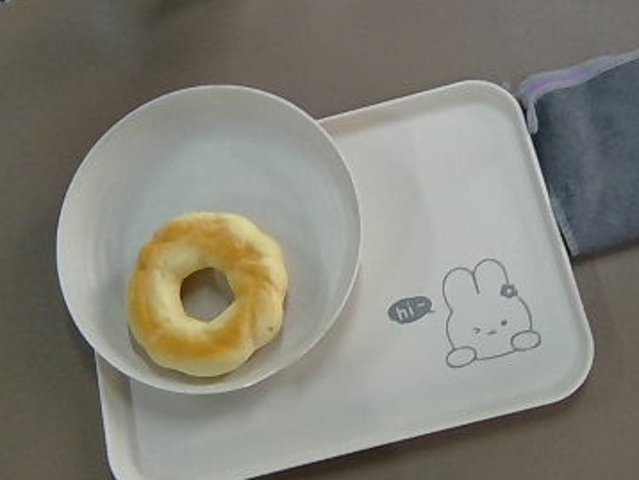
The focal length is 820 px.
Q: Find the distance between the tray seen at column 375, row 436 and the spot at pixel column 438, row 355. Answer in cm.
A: 6.2 cm
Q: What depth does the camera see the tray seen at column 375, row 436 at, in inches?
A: 19.7 in
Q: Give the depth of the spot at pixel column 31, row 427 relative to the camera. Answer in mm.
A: 556 mm
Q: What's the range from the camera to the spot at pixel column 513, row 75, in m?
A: 0.553 m
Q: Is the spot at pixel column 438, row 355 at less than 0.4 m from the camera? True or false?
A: False
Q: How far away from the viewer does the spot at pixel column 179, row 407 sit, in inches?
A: 21.1 in
